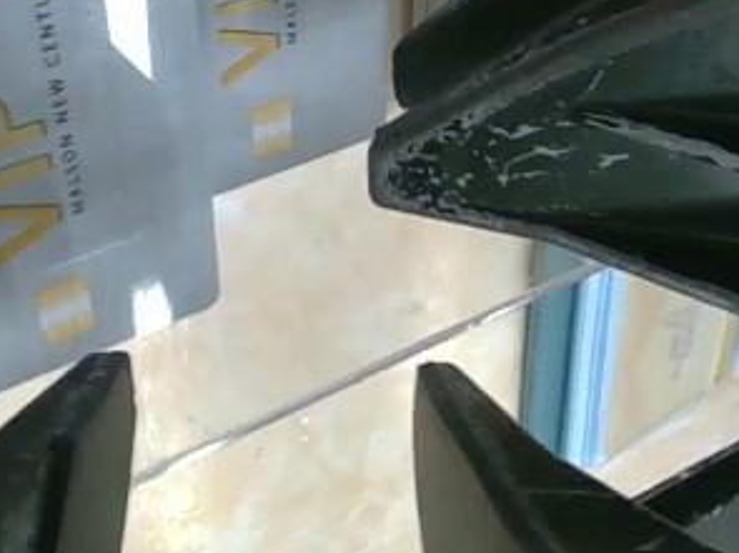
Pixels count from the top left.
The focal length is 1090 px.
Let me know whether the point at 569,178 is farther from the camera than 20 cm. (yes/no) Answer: no
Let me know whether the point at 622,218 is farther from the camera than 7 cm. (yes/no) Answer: yes
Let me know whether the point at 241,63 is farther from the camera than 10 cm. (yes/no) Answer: yes
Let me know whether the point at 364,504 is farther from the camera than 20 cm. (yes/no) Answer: yes
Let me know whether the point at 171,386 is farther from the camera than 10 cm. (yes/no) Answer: yes
